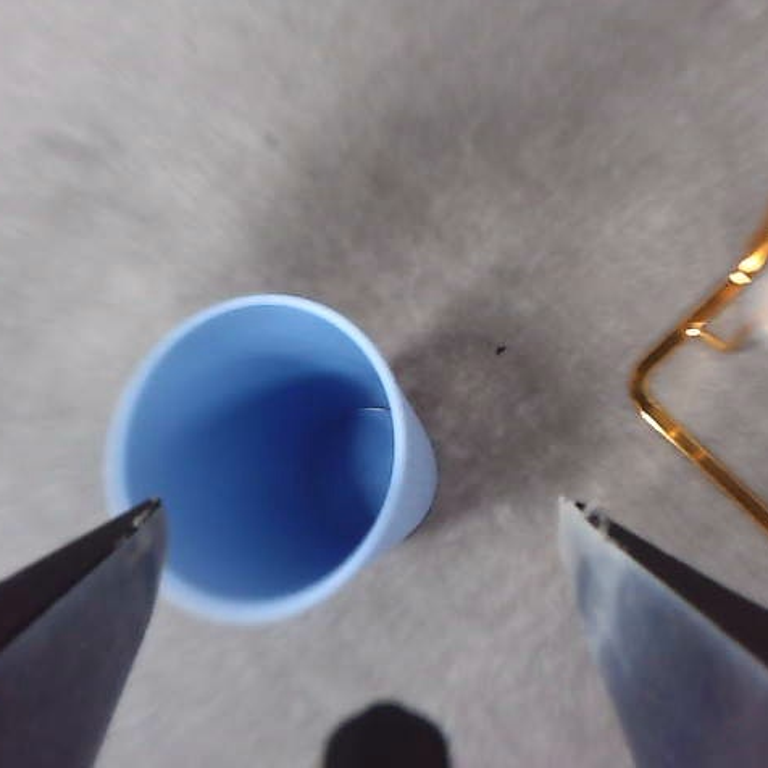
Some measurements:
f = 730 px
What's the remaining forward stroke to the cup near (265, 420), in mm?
Looks like 121 mm.
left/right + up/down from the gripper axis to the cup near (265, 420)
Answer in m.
Move 0.040 m to the left and 0.035 m down.
